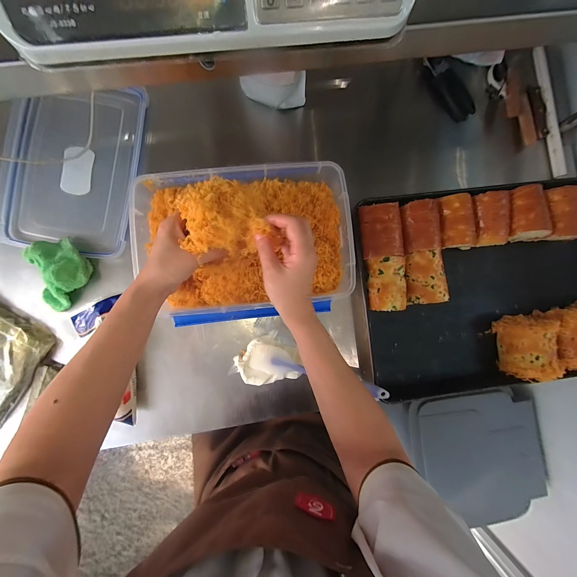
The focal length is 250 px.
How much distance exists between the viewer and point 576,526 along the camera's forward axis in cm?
81.7

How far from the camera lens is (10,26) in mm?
180

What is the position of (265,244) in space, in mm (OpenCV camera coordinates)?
(-29, -54, 304)

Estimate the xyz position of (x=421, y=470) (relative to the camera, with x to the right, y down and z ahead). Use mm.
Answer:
(407, 559, 763)

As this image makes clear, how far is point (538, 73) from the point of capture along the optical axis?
589 mm

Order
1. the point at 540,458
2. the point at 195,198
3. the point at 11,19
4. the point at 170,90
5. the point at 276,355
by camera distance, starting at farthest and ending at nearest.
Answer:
the point at 540,458
the point at 170,90
the point at 276,355
the point at 195,198
the point at 11,19

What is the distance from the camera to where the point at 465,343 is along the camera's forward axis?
52.5cm

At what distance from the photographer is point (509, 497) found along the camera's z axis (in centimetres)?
82.7

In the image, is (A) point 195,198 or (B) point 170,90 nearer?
(A) point 195,198

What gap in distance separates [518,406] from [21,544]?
43.64 inches

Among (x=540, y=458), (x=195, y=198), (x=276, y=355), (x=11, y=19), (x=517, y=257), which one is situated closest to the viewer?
(x=11, y=19)

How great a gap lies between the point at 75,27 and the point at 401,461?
1.612ft

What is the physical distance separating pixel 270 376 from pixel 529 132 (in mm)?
799

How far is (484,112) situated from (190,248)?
0.771 meters

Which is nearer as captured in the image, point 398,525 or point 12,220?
point 398,525

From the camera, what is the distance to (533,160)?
2.014 ft

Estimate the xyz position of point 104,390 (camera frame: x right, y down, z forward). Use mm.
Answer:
(-205, 113, 277)

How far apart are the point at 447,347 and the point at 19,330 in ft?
2.816

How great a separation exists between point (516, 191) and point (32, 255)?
0.946 metres

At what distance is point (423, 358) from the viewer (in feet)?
1.754

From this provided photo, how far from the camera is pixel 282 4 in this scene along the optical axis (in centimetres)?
19.0

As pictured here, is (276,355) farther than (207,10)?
Yes

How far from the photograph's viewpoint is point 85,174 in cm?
51.0
